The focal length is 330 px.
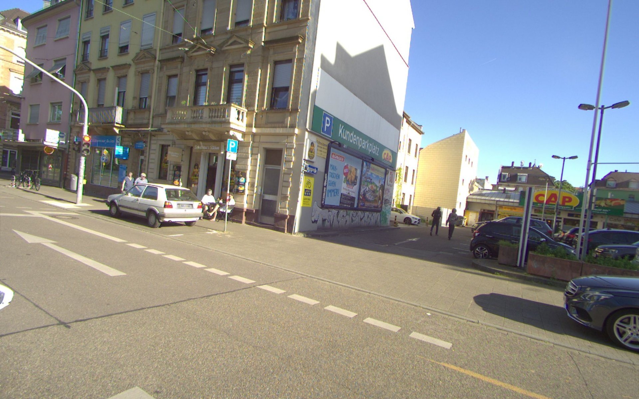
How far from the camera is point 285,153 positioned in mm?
13605

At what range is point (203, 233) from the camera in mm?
11141

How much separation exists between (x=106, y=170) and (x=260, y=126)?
15649 millimetres

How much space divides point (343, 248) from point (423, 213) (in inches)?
1112

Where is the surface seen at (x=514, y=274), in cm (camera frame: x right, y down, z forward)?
(555, 182, 944)

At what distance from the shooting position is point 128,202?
11727 millimetres

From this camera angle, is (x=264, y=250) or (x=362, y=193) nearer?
(x=264, y=250)

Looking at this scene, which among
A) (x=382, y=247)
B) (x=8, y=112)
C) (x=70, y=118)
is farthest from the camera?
(x=8, y=112)

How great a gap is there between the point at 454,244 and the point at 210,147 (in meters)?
12.7

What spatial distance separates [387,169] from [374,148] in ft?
9.14

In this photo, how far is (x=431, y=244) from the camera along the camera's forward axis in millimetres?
15651

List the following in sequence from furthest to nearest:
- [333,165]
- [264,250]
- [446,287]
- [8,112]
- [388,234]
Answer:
1. [8,112]
2. [388,234]
3. [333,165]
4. [264,250]
5. [446,287]

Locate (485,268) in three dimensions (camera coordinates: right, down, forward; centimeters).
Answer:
(497, 175, 993)

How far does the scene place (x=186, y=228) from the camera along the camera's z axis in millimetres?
11874

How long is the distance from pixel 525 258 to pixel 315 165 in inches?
326

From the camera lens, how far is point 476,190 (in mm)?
58209

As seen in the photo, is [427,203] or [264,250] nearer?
[264,250]

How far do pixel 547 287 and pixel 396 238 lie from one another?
8.38 metres

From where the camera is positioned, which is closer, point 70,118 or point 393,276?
point 393,276

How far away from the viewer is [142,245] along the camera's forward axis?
26.8ft

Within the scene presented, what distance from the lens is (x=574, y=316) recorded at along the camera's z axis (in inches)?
226

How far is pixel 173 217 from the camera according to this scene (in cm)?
1094

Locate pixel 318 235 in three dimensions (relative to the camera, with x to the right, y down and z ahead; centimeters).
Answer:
(-12, 109, 1358)
